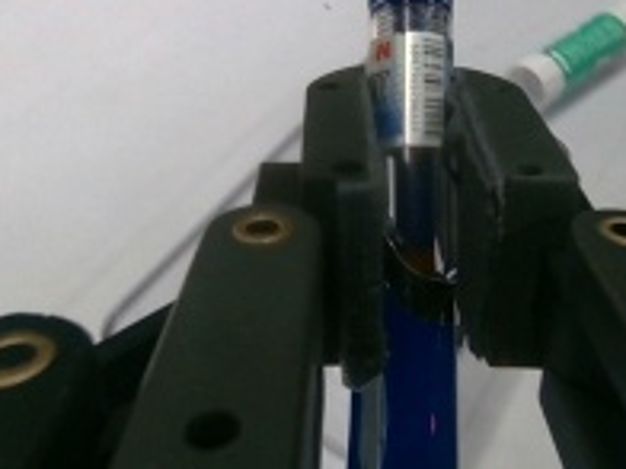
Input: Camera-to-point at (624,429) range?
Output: ~6.9 centimeters.
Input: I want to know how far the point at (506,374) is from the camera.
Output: ~24.9 centimeters.
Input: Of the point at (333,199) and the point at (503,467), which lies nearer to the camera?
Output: The point at (333,199).
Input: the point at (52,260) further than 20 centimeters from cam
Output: Yes.
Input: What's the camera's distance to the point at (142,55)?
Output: ~33.6 centimeters.
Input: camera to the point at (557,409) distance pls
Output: ~8.3 centimeters.
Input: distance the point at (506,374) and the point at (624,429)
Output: ~18.6 centimeters.
